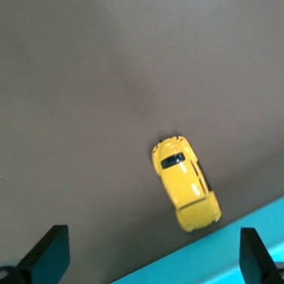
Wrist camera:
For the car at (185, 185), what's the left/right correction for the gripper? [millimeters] right by 22
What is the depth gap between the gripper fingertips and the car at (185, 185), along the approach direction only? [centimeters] 14.4
